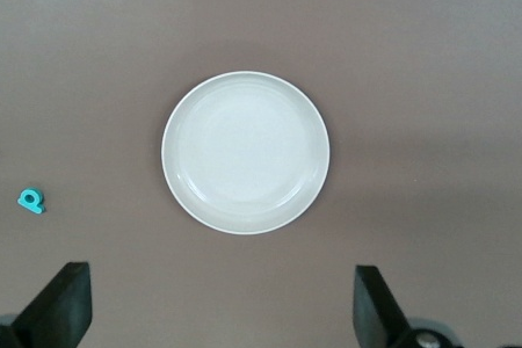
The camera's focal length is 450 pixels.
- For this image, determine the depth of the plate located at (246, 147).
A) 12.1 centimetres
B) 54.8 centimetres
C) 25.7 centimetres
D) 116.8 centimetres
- B
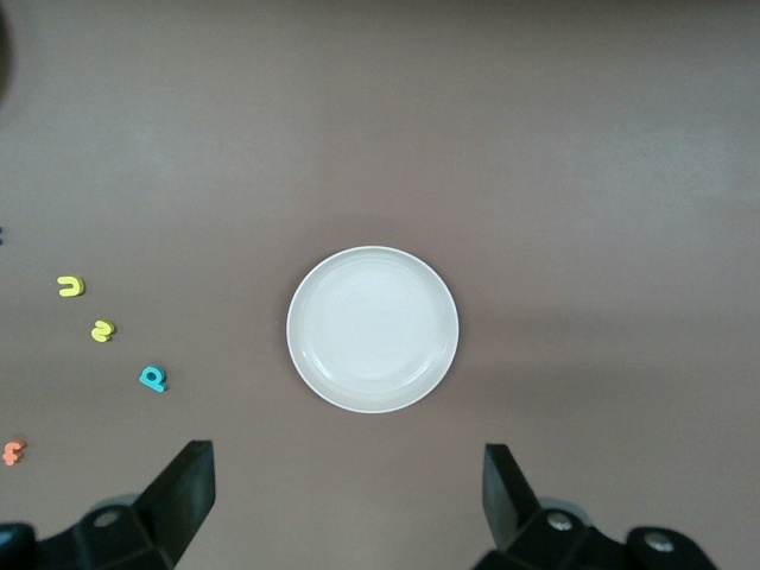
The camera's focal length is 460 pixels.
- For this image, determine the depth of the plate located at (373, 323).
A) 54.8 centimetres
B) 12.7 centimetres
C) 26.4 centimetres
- A
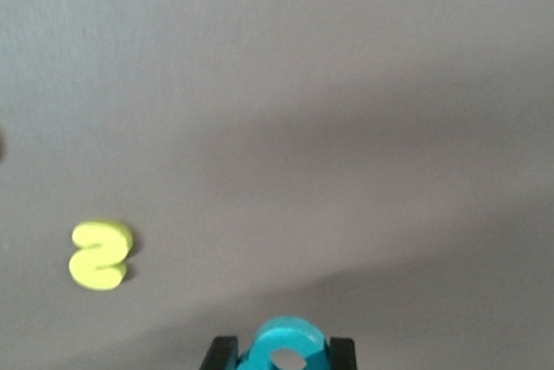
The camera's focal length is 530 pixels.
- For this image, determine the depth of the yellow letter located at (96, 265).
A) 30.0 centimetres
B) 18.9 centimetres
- B
